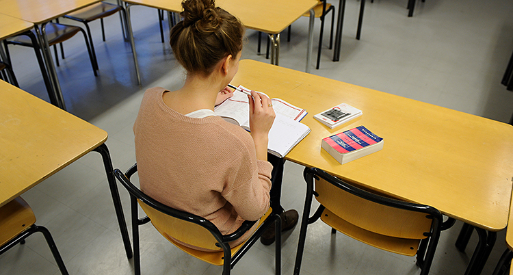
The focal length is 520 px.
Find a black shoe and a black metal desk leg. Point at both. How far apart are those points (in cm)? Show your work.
Black shoe: at (285, 226), depth ≈ 220.9 cm
Black metal desk leg: at (115, 197), depth ≈ 189.9 cm
Difference across the image ≈ 66.4 cm
Depth difference = 220.9 - 189.9 = 31.0 cm
Straight-line distance = √(difference across the image² + depth difference²) = √(66.4² + 31.0²) = 73.3 cm
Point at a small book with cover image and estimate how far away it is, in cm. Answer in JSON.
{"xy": [352, 144], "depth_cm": 170.8}
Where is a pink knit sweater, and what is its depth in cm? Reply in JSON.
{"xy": [199, 164], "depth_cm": 137.5}
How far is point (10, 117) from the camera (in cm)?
185.3
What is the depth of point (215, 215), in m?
1.526
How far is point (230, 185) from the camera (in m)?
1.419
